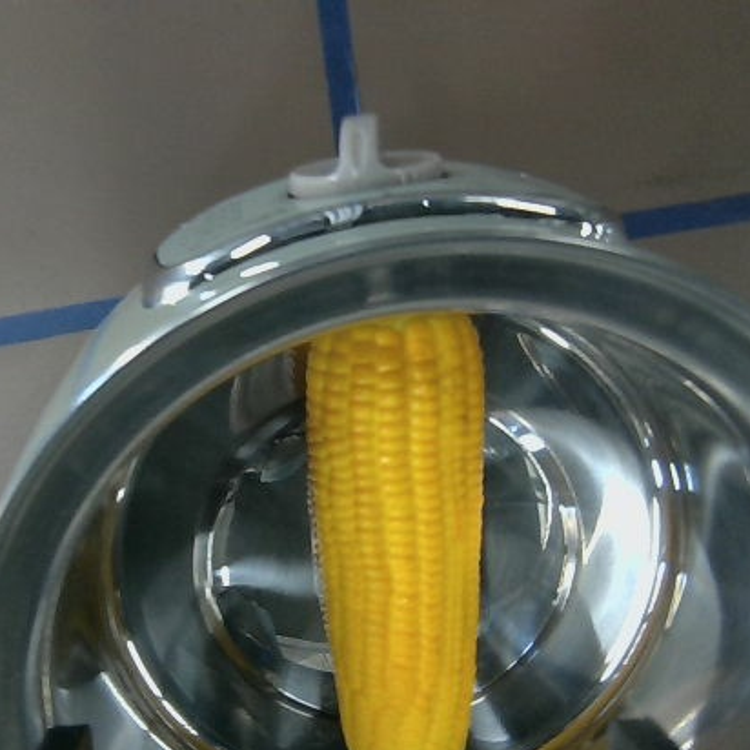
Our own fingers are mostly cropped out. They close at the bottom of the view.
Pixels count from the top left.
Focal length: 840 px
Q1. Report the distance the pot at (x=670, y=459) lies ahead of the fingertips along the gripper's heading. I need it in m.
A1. about 0.094 m

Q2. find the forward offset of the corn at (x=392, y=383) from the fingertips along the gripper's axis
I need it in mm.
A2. about 67 mm

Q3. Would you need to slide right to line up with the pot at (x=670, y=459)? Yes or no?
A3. yes

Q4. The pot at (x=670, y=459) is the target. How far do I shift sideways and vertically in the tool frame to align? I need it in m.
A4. right: 0.104 m, up: 0.042 m

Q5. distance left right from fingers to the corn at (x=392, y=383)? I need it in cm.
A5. right: 1.8 cm

